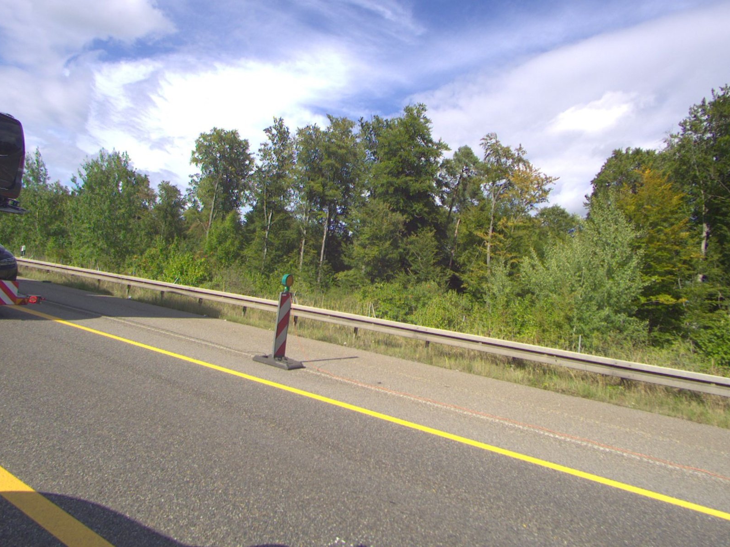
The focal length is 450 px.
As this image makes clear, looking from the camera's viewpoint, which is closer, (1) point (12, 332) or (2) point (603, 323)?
(1) point (12, 332)

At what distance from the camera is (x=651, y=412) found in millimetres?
7517

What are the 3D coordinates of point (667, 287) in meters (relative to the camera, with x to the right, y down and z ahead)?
(22.72, 1.02, 34.21)

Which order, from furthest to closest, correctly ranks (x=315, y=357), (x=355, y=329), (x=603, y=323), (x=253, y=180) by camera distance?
(x=253, y=180) → (x=603, y=323) → (x=355, y=329) → (x=315, y=357)

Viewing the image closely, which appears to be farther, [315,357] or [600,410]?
[315,357]

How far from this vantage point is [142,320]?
10562mm

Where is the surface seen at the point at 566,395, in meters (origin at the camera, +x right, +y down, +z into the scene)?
(3.59, 2.10, 8.04)

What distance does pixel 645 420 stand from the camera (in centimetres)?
691

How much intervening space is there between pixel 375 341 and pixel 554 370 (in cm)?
434

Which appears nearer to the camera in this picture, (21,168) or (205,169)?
(21,168)

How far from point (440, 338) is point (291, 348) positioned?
3328mm

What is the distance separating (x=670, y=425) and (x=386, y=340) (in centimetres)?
642

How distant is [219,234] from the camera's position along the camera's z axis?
4363 cm

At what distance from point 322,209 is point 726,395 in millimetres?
70611

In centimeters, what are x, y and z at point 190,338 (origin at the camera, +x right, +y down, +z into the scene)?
(-350, 125, 889)

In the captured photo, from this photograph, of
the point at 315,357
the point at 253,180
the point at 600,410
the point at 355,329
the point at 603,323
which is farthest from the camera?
the point at 253,180

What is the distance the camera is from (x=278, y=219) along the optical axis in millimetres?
72176

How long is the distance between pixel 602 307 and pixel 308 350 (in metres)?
21.6

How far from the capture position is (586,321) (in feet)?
75.1

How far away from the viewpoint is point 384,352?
10549 millimetres

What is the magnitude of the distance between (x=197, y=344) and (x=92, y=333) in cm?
184

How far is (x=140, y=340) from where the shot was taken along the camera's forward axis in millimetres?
8004

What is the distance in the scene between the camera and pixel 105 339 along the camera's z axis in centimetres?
770
